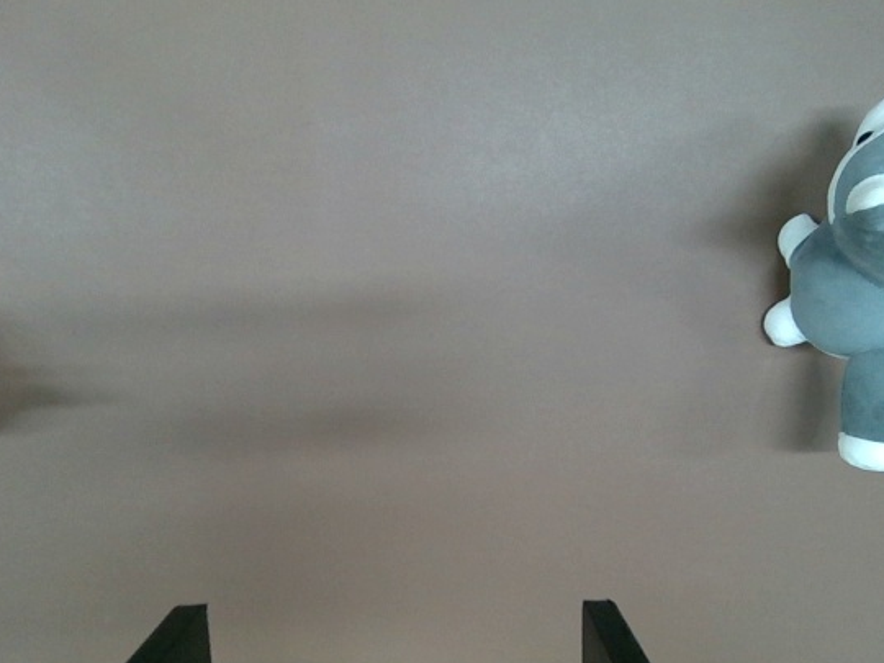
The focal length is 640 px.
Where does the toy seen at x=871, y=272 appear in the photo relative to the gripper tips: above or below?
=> above
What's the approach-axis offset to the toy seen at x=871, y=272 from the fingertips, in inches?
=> approx. 11.0 in
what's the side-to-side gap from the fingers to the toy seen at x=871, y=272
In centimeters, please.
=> right 31.3 cm
